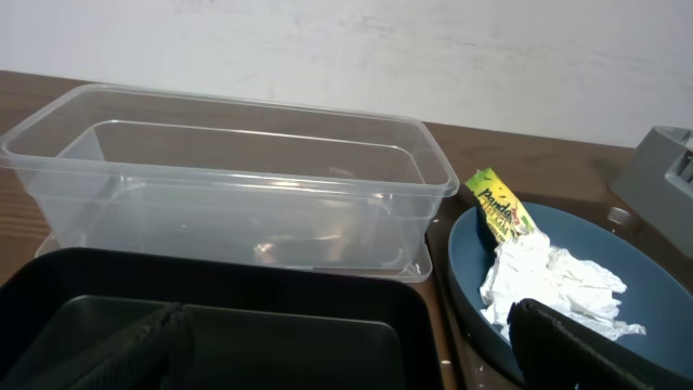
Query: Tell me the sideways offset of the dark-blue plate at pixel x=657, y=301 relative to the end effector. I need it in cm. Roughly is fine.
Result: 26 cm to the right
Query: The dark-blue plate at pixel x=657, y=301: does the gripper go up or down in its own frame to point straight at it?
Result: down
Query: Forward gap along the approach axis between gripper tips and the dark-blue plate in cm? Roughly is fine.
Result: approximately 16 cm
